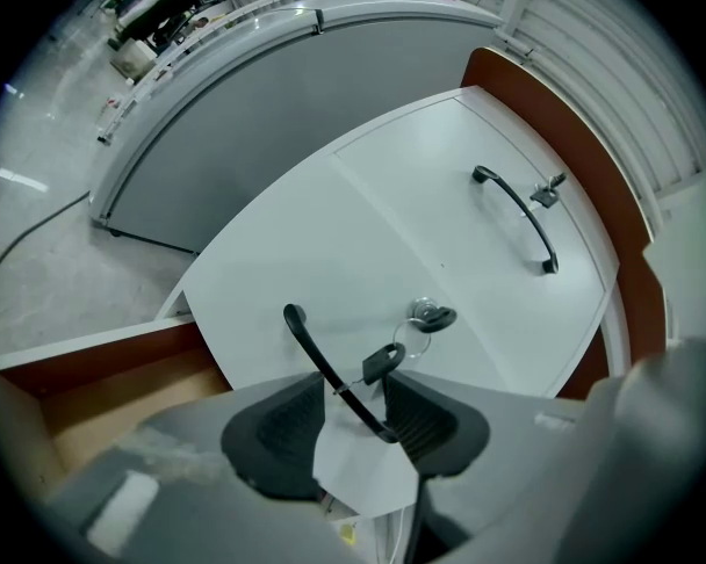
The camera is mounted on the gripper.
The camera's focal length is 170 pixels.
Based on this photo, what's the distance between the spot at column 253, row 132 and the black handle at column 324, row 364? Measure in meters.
approx. 0.516 m
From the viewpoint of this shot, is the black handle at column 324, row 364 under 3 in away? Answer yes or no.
no
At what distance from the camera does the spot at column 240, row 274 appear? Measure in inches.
approx. 5.1 in
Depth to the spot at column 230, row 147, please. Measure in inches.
approx. 12.1 in
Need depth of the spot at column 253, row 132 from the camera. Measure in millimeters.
approx. 315 mm
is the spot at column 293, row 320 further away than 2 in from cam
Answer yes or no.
yes
